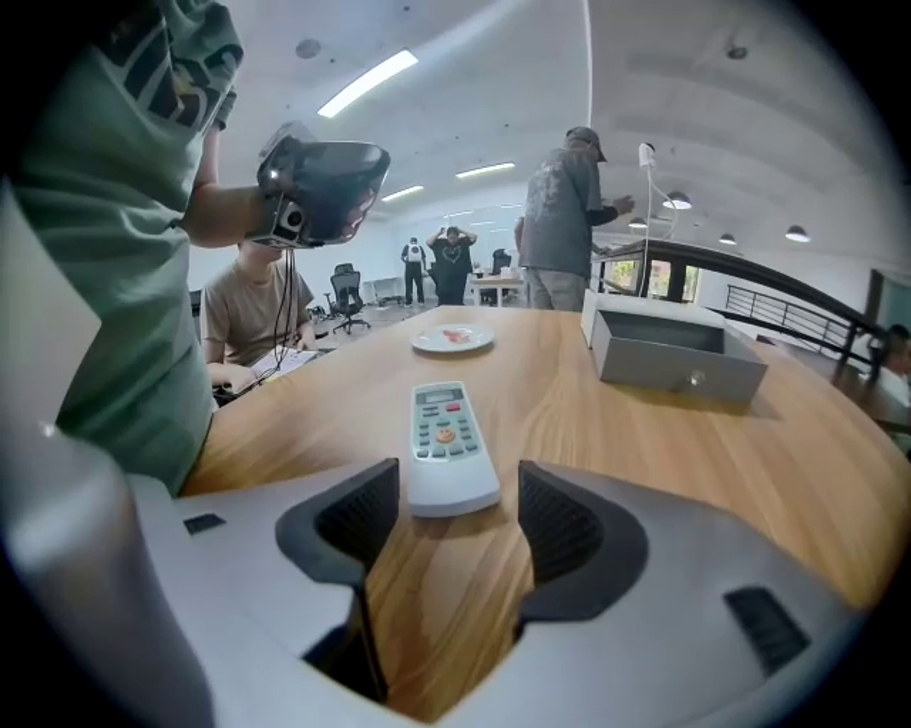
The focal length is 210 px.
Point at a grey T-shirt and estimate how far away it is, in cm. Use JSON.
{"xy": [564, 188], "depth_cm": 80.0}
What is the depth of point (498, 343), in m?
0.368
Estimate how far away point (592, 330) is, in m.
0.315
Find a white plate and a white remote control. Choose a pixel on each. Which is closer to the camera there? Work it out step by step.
White plate: at (447, 337), depth ≈ 38.9 cm
White remote control: at (460, 486), depth ≈ 12.3 cm
Compare the depths: 12.3 < 38.9
Closer: white remote control
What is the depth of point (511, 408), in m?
0.208
